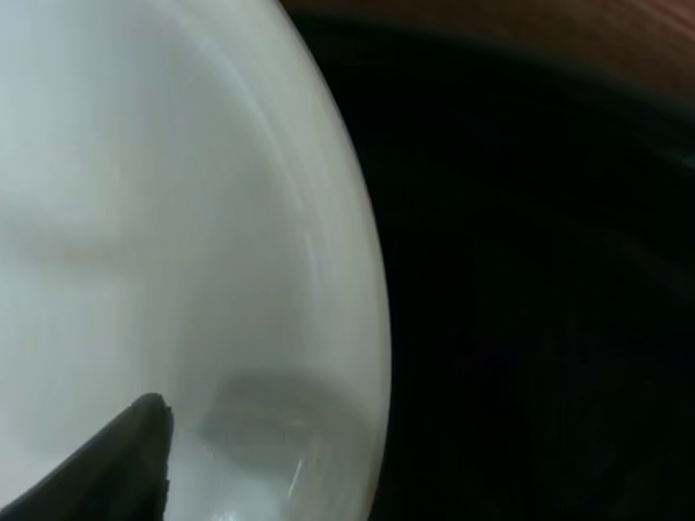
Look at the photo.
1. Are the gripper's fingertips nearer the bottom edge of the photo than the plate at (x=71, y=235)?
yes
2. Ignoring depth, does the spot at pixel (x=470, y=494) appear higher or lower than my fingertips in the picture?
lower
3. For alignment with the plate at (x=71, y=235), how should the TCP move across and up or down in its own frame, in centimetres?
4.3 to the left / 2.5 up
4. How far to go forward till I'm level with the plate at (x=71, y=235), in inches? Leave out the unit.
1.0
